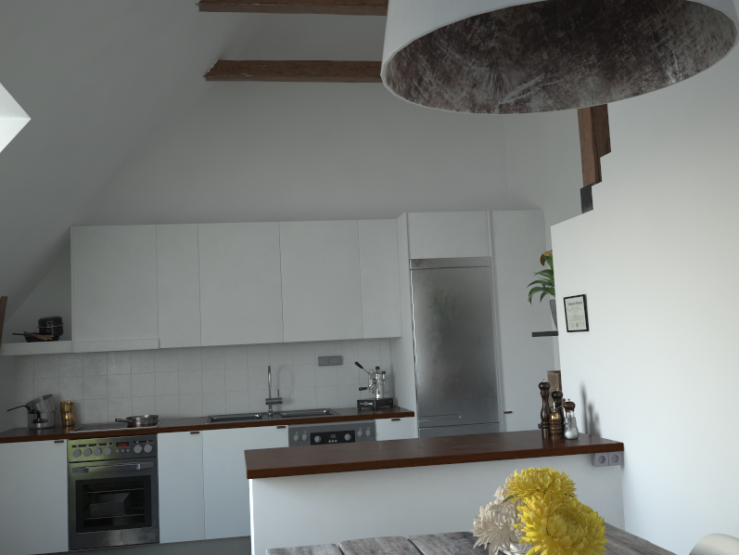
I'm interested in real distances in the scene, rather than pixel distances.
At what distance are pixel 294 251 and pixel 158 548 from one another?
228 centimetres

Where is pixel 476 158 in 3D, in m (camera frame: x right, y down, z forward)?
(0.91, -1.01, 6.97)

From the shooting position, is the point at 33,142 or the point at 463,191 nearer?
the point at 33,142

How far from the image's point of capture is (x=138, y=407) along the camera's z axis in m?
6.34

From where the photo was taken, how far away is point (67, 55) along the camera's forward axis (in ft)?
12.6

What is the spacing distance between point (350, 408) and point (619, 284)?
3.21 meters

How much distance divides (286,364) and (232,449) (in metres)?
1.03

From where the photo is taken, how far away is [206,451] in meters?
5.67

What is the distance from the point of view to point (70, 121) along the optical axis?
4471 millimetres

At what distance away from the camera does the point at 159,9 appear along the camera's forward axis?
175 inches

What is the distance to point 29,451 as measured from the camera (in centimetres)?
548

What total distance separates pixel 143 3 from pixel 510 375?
359 cm

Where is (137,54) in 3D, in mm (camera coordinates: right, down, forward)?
(-1319, -1269, 4657)

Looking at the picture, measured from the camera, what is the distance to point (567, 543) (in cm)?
149

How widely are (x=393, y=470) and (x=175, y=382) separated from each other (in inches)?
128

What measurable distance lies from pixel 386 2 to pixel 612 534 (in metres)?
3.61

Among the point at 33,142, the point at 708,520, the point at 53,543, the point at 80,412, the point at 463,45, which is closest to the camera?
the point at 463,45

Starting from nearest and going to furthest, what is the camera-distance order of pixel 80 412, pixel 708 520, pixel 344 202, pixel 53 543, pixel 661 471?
pixel 708 520
pixel 661 471
pixel 53 543
pixel 80 412
pixel 344 202

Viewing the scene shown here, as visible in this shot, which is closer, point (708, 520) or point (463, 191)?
point (708, 520)

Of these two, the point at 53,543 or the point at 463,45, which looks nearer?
the point at 463,45

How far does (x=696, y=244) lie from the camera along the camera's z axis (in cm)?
307

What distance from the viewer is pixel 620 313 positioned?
3693mm

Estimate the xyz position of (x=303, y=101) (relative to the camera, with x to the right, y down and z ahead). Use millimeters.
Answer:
(-543, -1451, 6763)
